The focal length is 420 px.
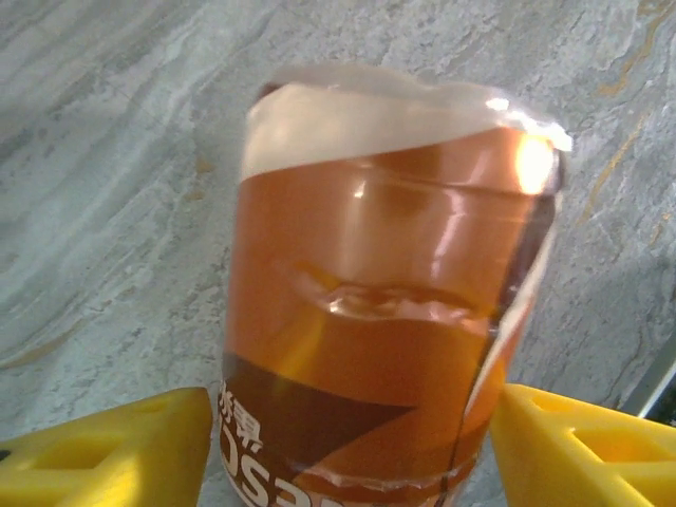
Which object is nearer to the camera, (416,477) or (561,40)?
(416,477)

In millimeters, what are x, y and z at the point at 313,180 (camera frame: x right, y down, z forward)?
(-5, -12, 65)

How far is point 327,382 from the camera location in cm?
6.7

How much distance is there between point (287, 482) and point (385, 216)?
0.165 feet

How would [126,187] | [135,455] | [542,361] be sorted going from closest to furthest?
[135,455] < [126,187] < [542,361]

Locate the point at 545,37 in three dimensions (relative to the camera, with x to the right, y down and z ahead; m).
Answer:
(0.060, -0.064, 0.121)

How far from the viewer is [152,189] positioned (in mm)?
105

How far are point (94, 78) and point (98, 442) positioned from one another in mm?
81

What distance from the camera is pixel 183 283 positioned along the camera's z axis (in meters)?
0.111

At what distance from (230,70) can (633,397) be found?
17.8 centimetres

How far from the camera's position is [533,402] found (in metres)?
0.078

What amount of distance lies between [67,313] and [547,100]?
0.148 meters

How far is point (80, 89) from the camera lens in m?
0.097

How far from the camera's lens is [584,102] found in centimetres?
12.8

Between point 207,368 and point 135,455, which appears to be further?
point 207,368

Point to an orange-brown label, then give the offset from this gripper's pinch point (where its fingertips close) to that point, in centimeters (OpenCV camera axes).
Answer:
[380, 318], offset (0.4, -2.5, -2.9)

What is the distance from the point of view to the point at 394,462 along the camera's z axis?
70 mm

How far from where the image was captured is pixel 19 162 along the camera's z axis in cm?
9.7
